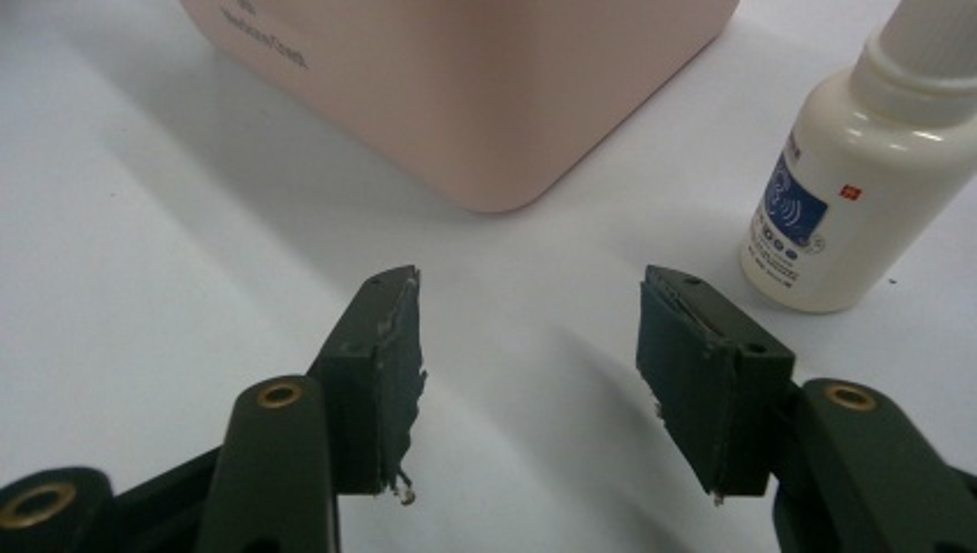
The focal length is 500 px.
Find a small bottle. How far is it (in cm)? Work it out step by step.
Position in the image: (876, 164)
Endpoints: (811, 94), (939, 210)
Apparent size = sqrt((939 - 811)**2 + (210 - 94)**2) = 173 px
Real size ~ 3.2 cm
Distance from the camera = focal length * real size / apparent size = 500 * 3.2 / 173 = 9.2 cm
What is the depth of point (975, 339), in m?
0.116
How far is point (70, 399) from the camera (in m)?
0.145
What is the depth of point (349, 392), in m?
0.069
